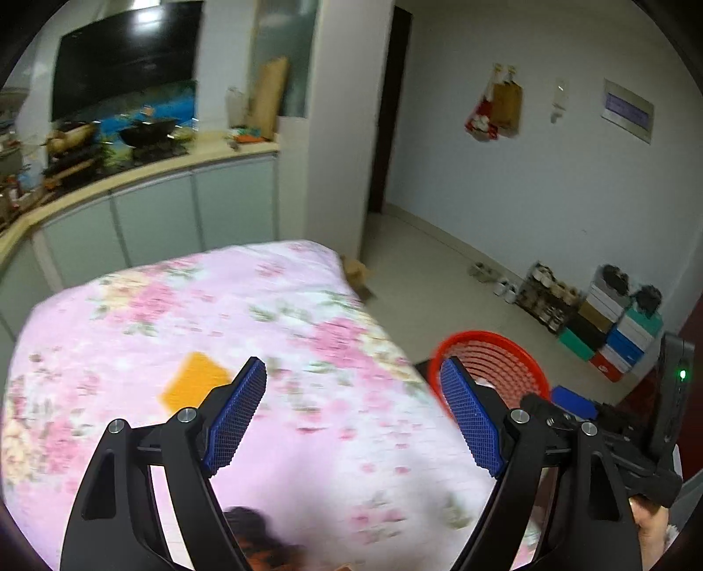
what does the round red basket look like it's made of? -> it looks like it's made of plastic.
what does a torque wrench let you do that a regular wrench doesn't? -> it lets you tighten a bolt to a specific torque.
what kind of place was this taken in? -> it's inside a home, with a kitchen counter along one side.
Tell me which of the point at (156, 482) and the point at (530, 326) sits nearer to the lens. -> point at (156, 482)
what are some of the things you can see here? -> floral cloth, yellow-orange square, basket, shoes, boxes, wok
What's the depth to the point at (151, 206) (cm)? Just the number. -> 83.0
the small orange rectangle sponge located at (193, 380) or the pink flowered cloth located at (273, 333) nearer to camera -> small orange rectangle sponge
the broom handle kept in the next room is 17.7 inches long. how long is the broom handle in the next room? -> 17.7 inches
